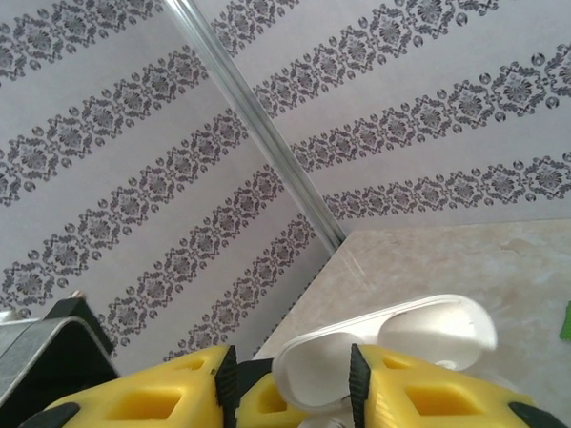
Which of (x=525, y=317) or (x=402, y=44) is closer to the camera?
(x=525, y=317)

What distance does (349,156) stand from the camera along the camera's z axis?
705mm

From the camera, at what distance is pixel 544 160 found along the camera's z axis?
1.598 feet

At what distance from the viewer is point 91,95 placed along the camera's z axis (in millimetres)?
602

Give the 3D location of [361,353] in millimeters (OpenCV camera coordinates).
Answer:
(17, 32, 84)

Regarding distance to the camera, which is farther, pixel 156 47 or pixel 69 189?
pixel 156 47

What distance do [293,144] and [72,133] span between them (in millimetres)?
397

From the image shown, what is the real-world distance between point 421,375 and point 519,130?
0.518 meters

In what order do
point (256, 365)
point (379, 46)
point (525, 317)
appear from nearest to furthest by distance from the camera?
1. point (256, 365)
2. point (525, 317)
3. point (379, 46)

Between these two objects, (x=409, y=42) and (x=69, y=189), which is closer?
(x=409, y=42)

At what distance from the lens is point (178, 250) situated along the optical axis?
66.9cm

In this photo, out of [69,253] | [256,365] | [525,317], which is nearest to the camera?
[256,365]

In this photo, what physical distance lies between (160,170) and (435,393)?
2.130 ft

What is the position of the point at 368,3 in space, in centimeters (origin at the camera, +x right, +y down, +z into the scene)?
(11.1, -28.2, 50.3)

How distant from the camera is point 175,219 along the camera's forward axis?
66.9 cm

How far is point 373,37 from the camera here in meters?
0.530

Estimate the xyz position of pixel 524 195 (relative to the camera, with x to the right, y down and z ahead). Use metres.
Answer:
(0.348, -0.026, 0.535)

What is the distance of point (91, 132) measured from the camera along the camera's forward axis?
0.599 m

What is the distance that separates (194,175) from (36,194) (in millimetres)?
250

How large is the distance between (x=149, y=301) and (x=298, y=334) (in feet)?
0.852

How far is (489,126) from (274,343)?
19.40 inches

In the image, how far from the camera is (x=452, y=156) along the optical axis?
571 millimetres

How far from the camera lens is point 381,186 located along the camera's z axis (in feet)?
2.307
